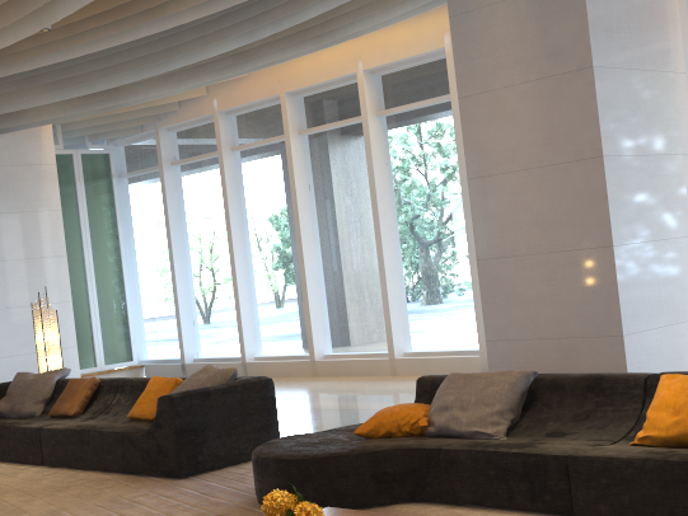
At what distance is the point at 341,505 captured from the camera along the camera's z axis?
19.8 ft

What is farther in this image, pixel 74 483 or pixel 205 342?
pixel 205 342

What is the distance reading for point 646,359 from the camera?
7.88m

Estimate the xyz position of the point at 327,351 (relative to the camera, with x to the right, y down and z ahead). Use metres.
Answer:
(-0.20, 1.16, 13.97)

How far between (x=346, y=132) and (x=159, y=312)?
475 centimetres

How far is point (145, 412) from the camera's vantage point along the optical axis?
28.4ft

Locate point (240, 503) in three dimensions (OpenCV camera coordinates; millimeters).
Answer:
(-597, 1432, 6597)

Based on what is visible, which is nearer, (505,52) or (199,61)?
(505,52)

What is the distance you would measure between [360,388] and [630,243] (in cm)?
479

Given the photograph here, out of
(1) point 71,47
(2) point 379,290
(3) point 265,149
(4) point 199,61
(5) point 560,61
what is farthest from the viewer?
(3) point 265,149

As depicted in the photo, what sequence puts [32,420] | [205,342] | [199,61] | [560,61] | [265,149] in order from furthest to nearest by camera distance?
[205,342], [265,149], [199,61], [32,420], [560,61]

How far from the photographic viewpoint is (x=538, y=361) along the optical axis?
27.1 ft

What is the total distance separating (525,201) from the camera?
8226mm

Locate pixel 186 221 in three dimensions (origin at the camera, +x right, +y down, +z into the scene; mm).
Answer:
(-2202, -507, 15935)

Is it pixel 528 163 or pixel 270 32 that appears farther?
pixel 270 32

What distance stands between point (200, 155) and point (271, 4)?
562cm

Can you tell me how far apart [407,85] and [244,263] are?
366 cm

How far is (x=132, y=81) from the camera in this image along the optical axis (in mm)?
13049

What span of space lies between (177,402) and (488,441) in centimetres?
257

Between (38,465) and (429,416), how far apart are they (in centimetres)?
403

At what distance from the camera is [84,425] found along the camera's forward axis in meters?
8.78

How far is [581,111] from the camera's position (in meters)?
7.81

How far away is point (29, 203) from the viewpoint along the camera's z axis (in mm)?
15288
